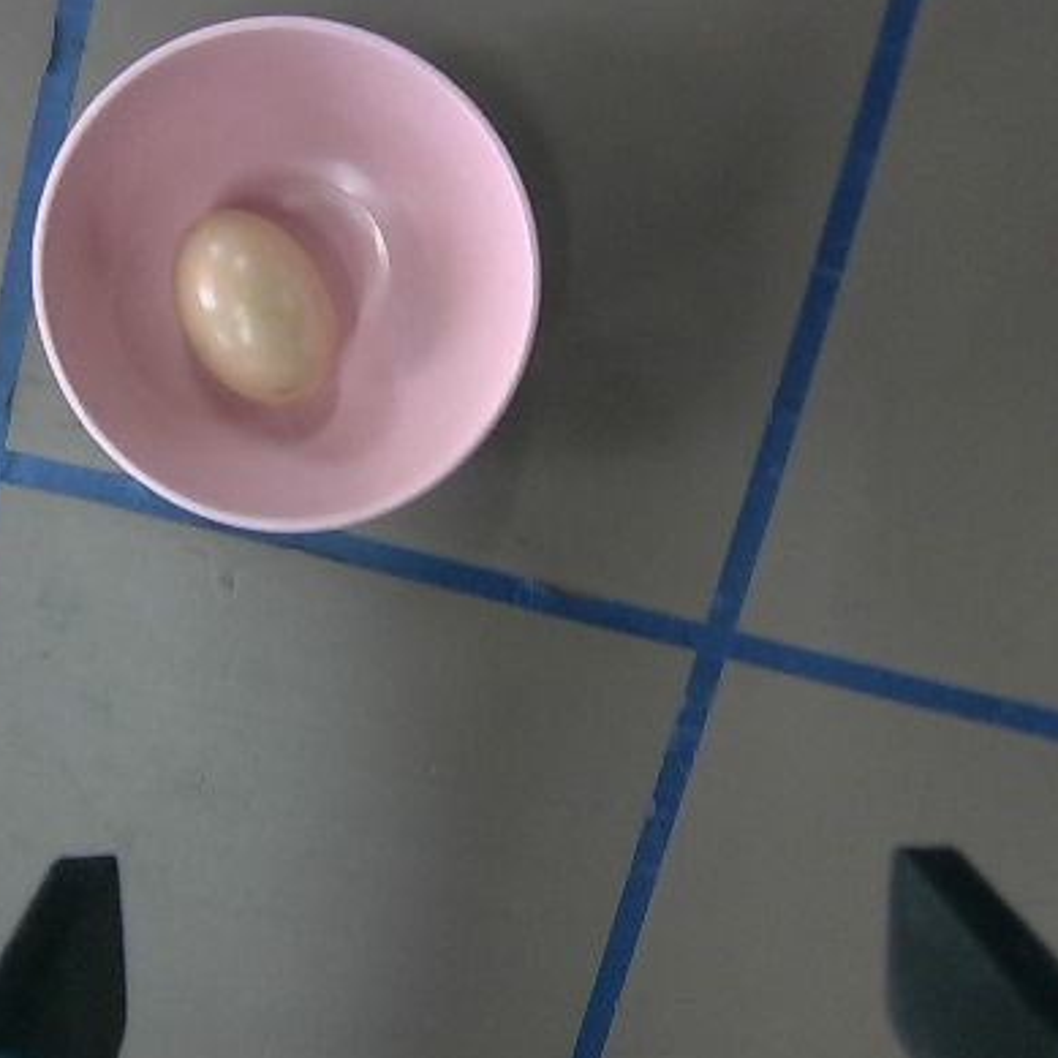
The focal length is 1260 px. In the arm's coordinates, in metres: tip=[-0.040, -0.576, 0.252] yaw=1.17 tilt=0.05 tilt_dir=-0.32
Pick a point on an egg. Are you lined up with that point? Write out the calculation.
Egg: at (248, 289)
Where the gripper would land: (435, 493)
Error right in the image ≈ -0.054 m
Error up in the image ≈ 0.066 m
Image right, in the arm's axes = (cos(yaw), sin(yaw)) = (cos(1.17), sin(1.17)) = (0.390, 0.921)
Image up, in the arm's axes = (-sin(yaw), cos(yaw)) = (-0.921, 0.390)
Move = error right × image right + error up × image up = -0.054 × (0.390, 0.921) + 0.066 × (-0.921, 0.390) = (-0.082, -0.024) m
New position = tip + move = (-0.040, -0.576) + (-0.082, -0.024) = (-0.122, -0.600) m
Distance to move = √((-0.082)² + (-0.024)²) = 0.085 m
Lined up (within 0.02 m)? 0.085 ≥ 0.02, so no
